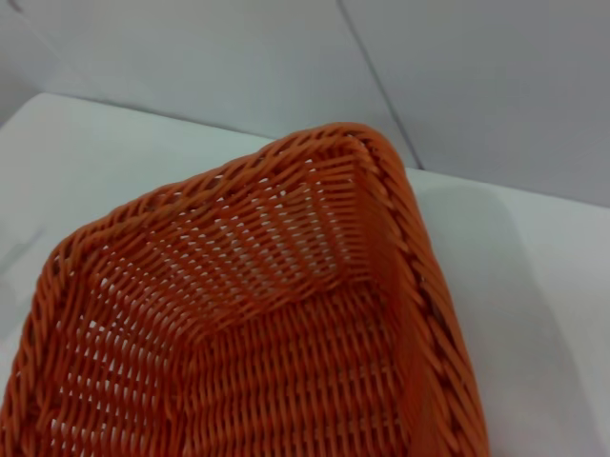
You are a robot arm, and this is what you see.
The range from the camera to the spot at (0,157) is 677 mm.
